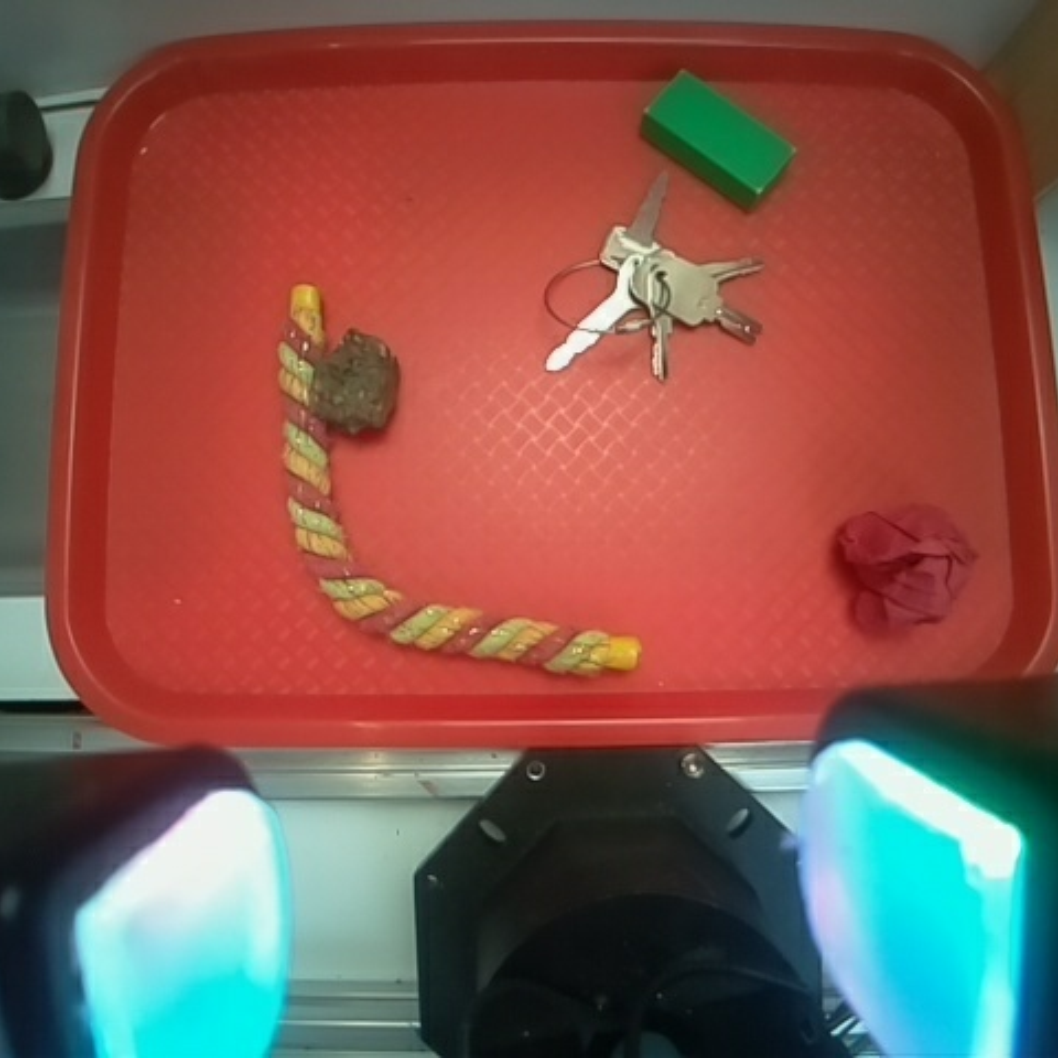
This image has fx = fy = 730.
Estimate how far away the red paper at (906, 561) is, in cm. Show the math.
True size ≈ 4.2 cm
Opposite edges: (895, 510), (920, 624)
Apparent size = √((920 − 895)² + (624 − 510)²) = 117 px
Depth = focal length × true size / apparent size = 730 × 4.2 / 117 = 26.2 cm
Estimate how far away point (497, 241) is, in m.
0.303
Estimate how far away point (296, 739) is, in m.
0.273
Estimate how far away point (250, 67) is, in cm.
29.9
